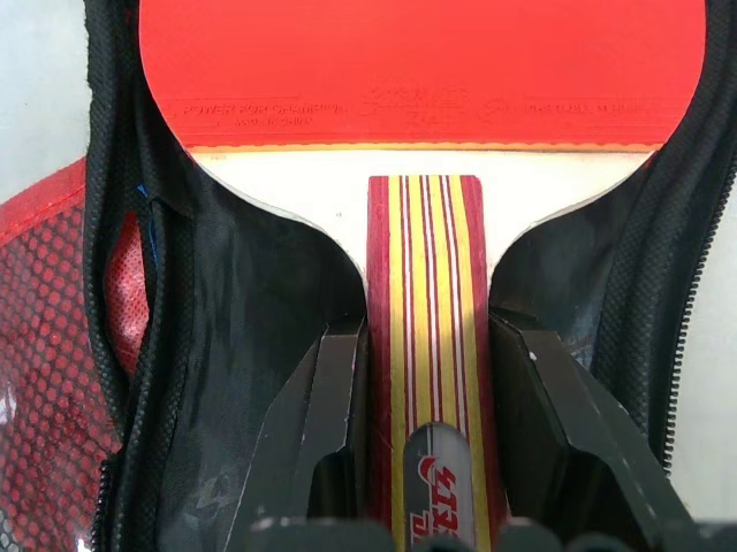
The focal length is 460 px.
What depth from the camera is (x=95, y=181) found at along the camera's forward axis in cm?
11.8

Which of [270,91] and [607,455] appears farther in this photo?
[270,91]

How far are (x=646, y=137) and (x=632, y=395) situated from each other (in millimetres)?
61

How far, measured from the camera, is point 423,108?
4.23 inches

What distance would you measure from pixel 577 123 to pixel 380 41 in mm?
51

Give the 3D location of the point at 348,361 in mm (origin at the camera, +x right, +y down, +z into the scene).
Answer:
(-2, 14, 73)

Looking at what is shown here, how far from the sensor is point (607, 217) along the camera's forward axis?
0.392ft

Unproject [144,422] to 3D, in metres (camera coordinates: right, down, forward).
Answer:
(-0.052, 0.036, 0.108)

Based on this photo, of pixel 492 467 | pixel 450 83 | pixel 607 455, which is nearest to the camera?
pixel 607 455

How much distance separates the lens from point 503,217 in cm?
10.0

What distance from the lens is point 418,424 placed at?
0.08 metres

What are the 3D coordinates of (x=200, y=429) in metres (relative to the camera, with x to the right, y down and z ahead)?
(-0.039, 0.038, 0.110)

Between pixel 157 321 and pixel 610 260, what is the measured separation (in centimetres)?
11.6

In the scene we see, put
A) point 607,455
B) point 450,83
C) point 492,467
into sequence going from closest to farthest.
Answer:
point 607,455 < point 492,467 < point 450,83

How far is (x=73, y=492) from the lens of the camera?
110mm

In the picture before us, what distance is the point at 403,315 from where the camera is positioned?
87mm

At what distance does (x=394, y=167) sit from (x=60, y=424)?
0.346 ft

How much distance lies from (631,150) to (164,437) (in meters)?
0.13

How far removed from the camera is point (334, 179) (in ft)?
0.34

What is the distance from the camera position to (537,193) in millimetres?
103
